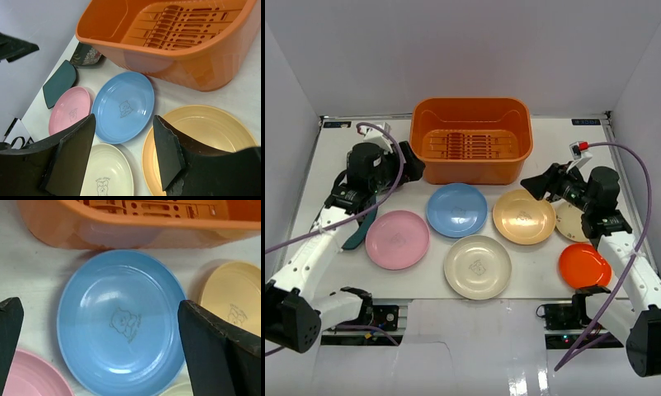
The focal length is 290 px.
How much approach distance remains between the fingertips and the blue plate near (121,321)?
117 mm

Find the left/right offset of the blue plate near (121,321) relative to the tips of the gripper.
22 mm right

